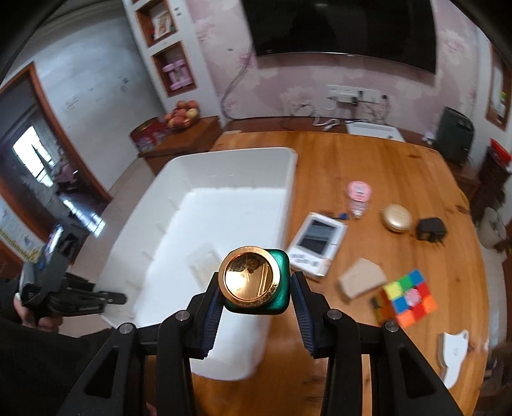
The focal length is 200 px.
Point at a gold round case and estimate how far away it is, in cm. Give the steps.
Position in the image: (249, 275)
Endpoints: (218, 276), (280, 276)
Span in the image = 280 - 218 = 62 px
Physical span ~ 3.0 cm
Distance = focal length * physical span / span in the image = 200 * 3.0 / 62 = 9.7 cm
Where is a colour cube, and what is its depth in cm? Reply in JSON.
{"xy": [406, 299], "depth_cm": 16.0}
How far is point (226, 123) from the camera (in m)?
1.338
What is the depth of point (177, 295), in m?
0.277
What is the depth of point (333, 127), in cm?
102.5
